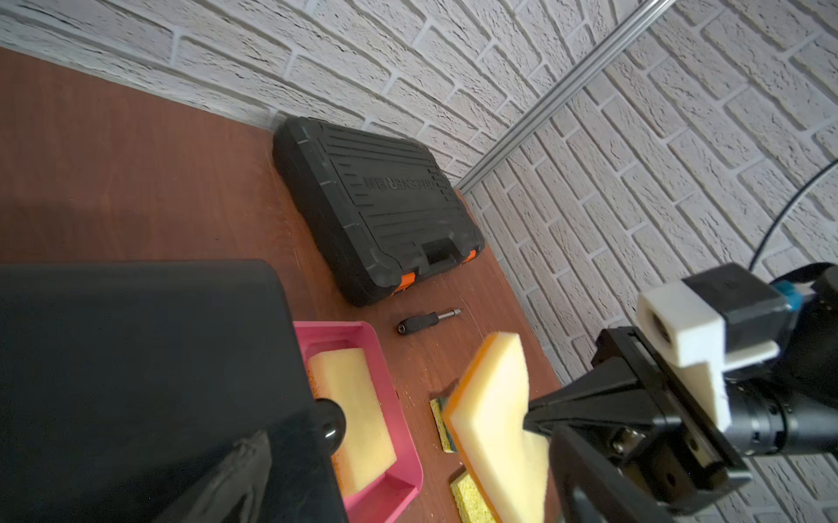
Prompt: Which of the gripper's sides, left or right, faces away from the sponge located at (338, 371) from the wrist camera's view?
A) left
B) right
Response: B) right

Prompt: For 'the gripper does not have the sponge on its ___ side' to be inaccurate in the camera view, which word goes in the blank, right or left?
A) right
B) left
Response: B) left

